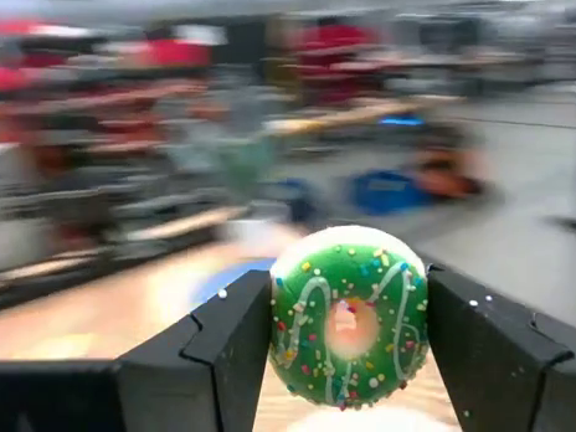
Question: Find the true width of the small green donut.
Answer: About 3.6 centimetres.

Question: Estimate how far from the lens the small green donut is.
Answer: About 9.3 centimetres.

